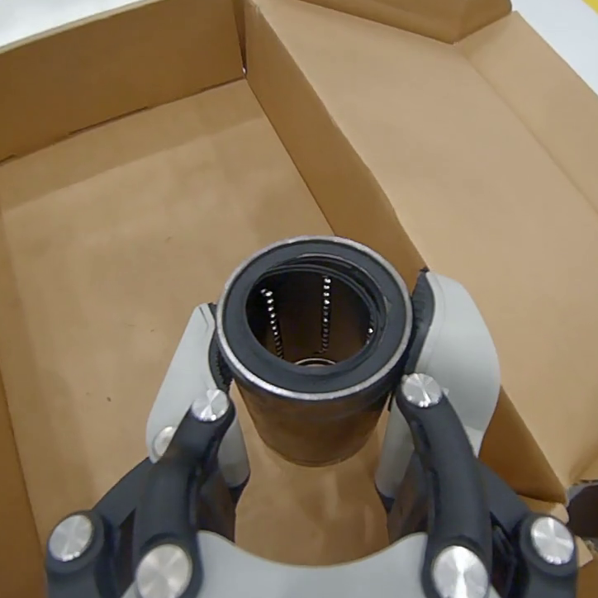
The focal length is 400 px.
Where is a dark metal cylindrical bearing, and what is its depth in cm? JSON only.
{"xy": [301, 337], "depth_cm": 14.1}
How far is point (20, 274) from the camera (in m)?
0.229
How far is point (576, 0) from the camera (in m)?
1.363
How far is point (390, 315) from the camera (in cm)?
10.6
